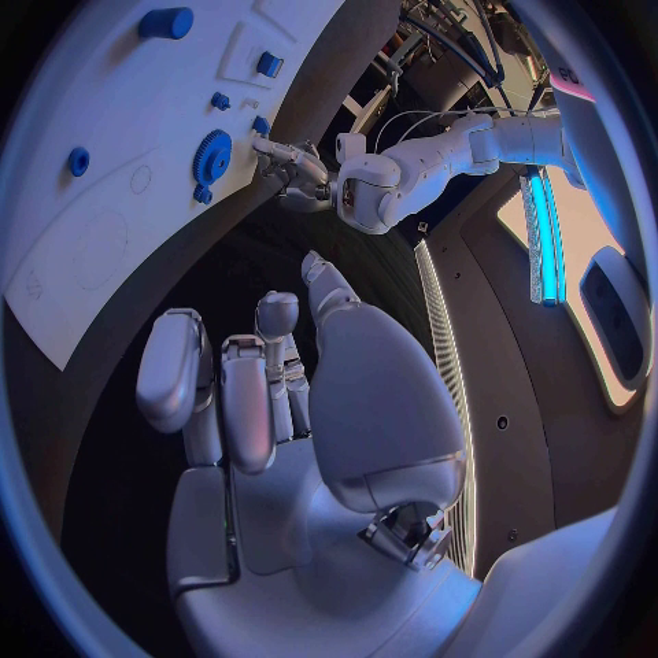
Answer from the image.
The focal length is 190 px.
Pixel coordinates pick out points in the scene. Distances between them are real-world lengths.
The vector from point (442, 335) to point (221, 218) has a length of 2.11 metres.
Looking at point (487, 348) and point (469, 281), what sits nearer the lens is point (487, 348).
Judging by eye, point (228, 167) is 0.23 metres from the camera.
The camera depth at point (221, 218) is 0.32 metres.
